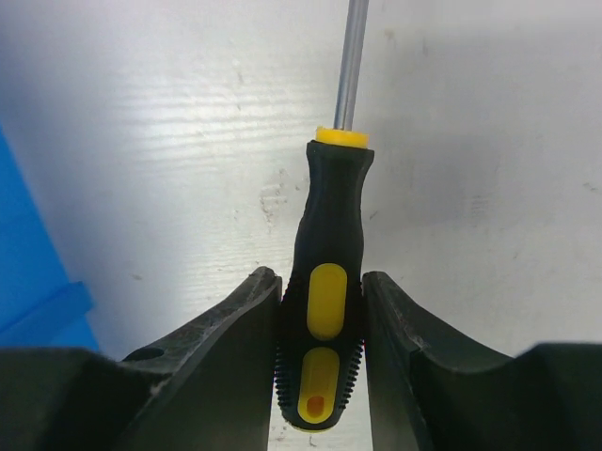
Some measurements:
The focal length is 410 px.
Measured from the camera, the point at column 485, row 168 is 18.8 cm away.
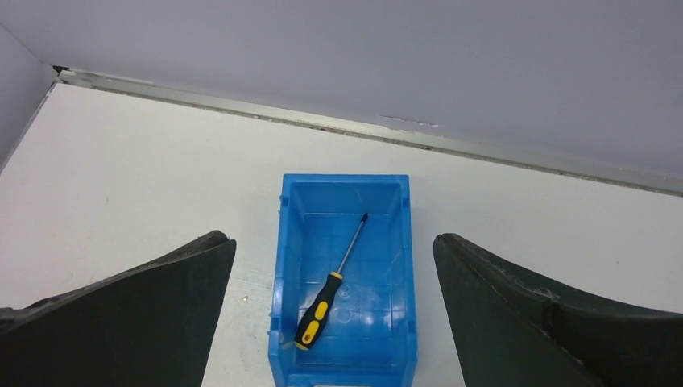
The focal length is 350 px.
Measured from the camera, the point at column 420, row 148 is 56.0 cm away.
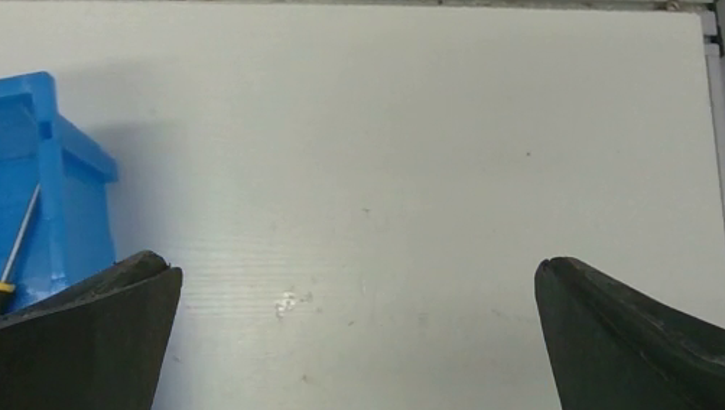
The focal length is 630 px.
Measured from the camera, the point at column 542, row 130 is 48.4 cm away.
